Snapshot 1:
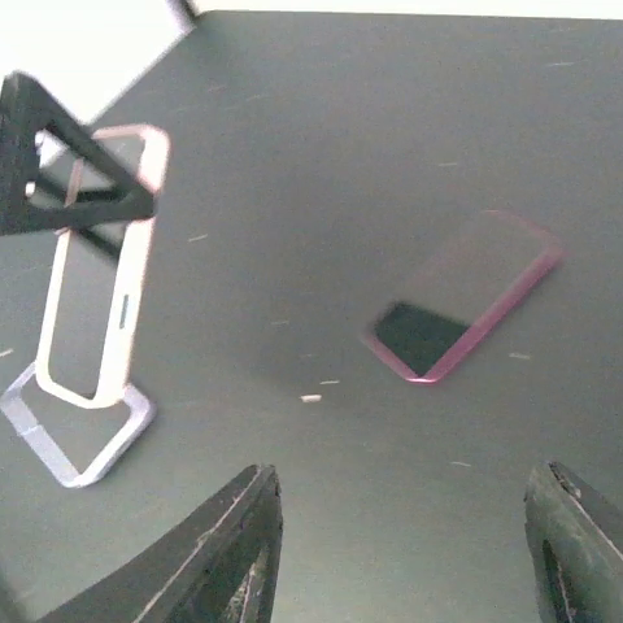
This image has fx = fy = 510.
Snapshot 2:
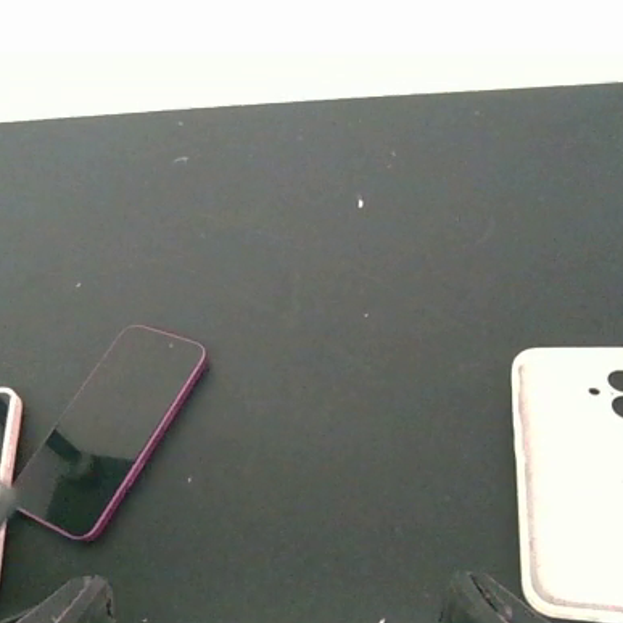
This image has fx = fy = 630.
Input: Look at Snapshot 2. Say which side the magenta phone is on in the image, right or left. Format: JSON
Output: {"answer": "left"}
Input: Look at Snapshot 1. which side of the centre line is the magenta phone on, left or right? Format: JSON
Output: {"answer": "right"}
